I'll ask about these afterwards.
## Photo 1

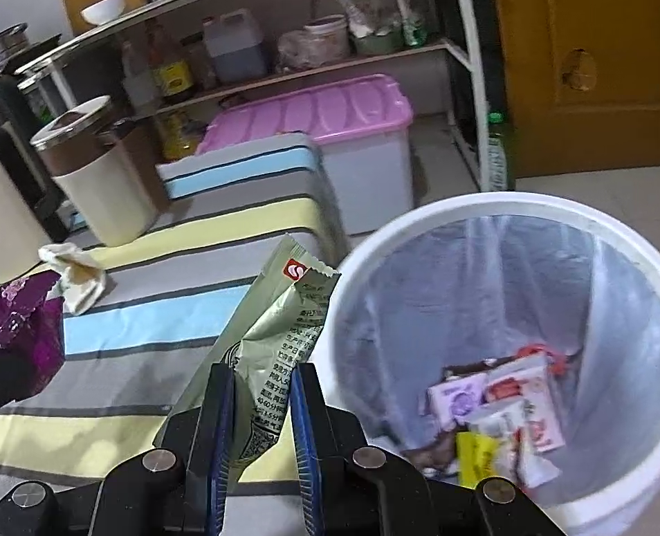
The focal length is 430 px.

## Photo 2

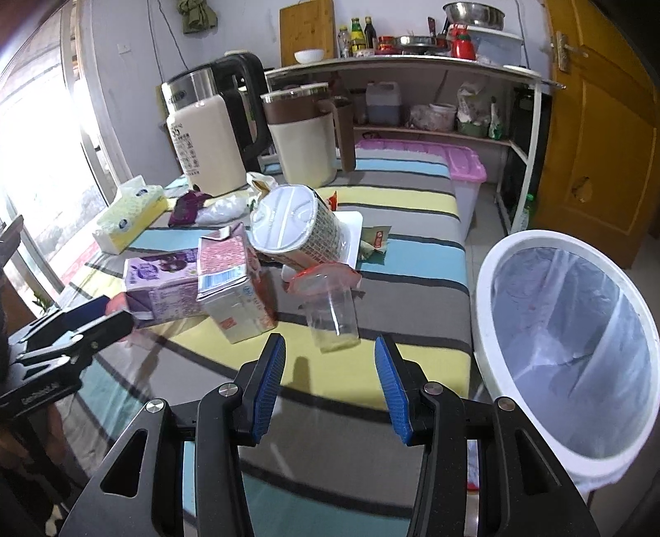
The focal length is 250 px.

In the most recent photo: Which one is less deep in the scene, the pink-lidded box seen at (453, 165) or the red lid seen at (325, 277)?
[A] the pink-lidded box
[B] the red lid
[B]
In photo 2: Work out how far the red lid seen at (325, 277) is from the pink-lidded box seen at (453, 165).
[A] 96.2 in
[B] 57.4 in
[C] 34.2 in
[C]
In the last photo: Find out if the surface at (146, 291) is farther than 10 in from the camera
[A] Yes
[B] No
[B]
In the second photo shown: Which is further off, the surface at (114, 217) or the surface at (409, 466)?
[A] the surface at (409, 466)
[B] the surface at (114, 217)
[B]
